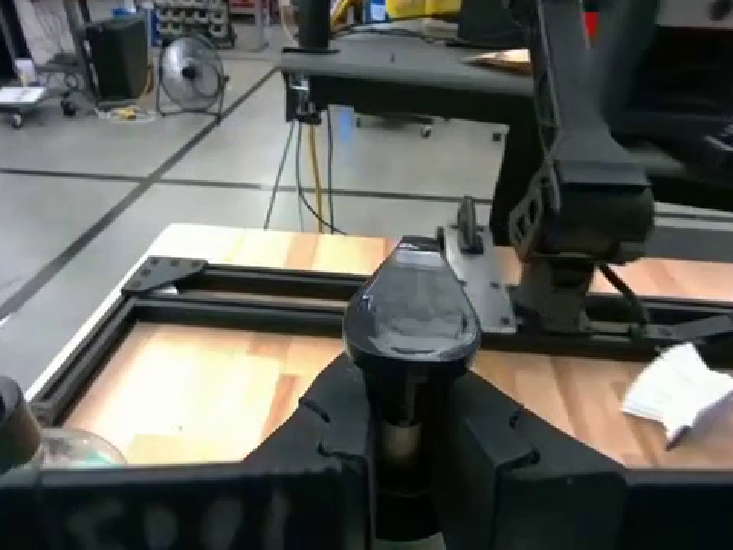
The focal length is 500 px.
Q: Estimate the camera's range to the held bottle @ (410, 324). A rough figure will do. Answer in a sentence.
A: That's 9 cm.
Q: I'm trying to figure out if the surface at (322, 242) or the surface at (729, 61) is closer to the camera. Which? Tell me briefly.
A: The surface at (729, 61).
Q: Checking: how far is the surface at (9, 323) from my camera right now? A rough figure will do. Tell me briefly.
A: Roughly 168 cm.
Q: From the camera, how far is the surface at (449, 61)? A rough figure will do. Tell me briefly.
A: 72 cm.
Q: Tell me the distance from the viewpoint to the surface at (469, 252). A rough figure will do. Answer in a sentence.
A: I'd say 51 cm.
Q: What's the camera depth reading for the surface at (388, 365)? A rough figure will do. Tell me briefly.
A: Maybe 8 cm.
Q: If I'm looking through this camera, how far away is the surface at (629, 69)? A rough figure will do. Tell me briefly.
A: 14 cm or so.
